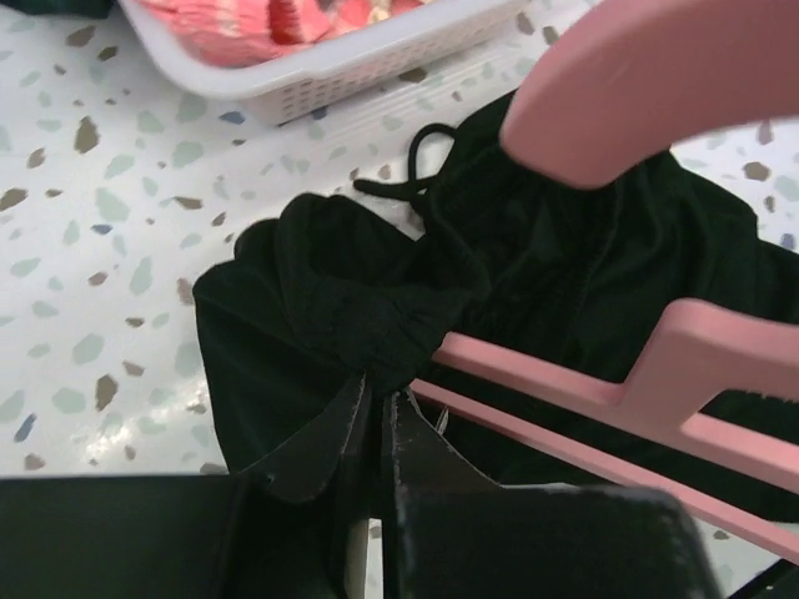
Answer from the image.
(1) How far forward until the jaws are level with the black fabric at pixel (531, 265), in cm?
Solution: 12.7 centimeters.
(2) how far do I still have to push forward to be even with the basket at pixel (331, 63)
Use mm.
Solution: 151 millimeters.
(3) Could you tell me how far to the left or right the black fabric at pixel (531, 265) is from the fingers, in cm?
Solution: 8.2 centimeters to the right.
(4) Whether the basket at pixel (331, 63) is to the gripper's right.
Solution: No.
